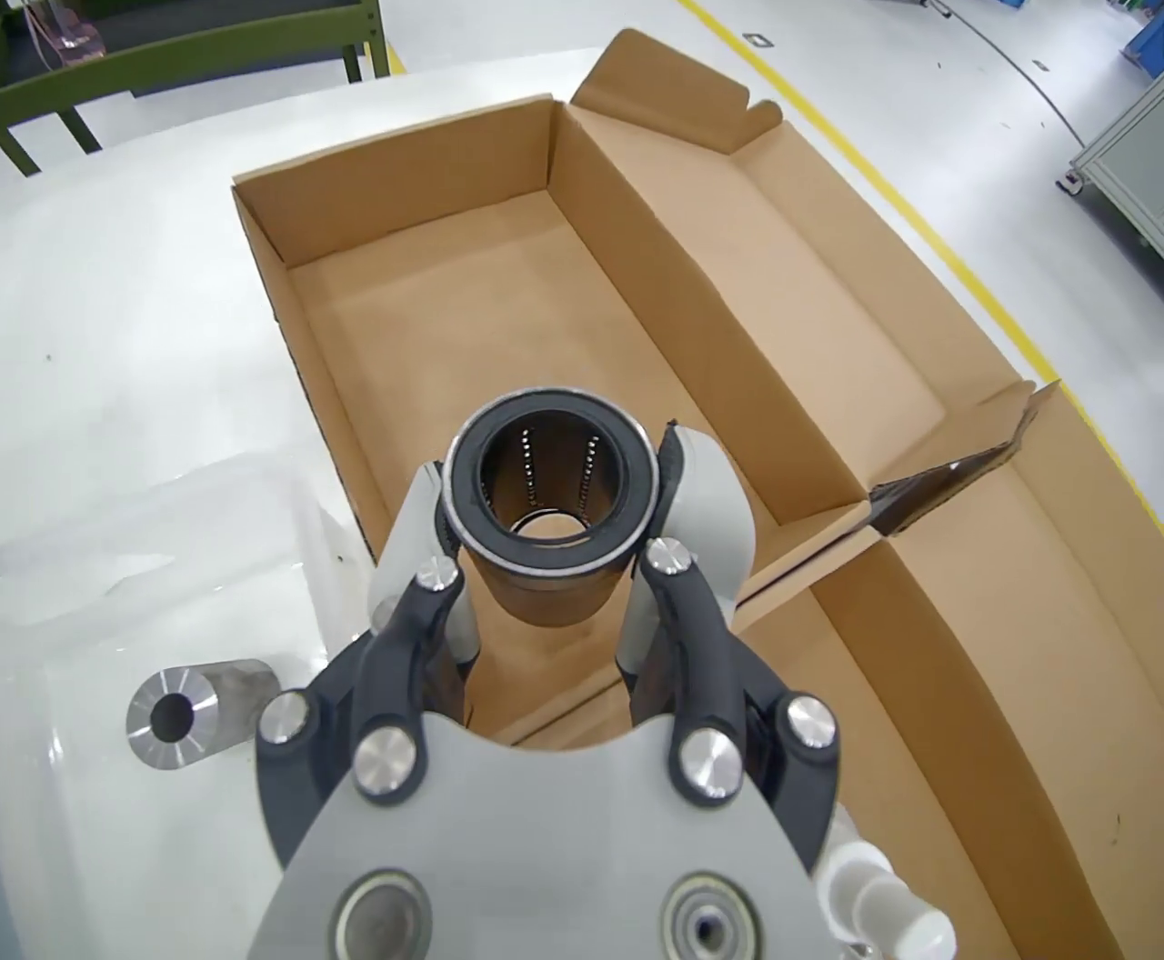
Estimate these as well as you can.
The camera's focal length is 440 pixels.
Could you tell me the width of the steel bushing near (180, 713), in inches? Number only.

1.5

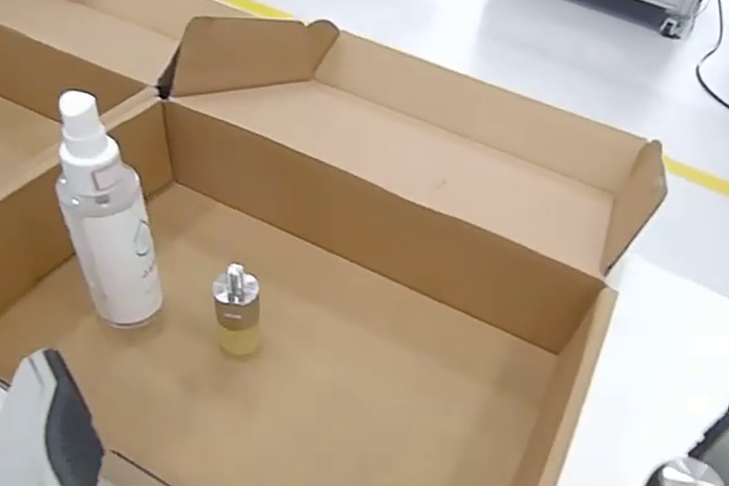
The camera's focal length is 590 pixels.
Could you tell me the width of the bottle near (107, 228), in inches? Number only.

1.6

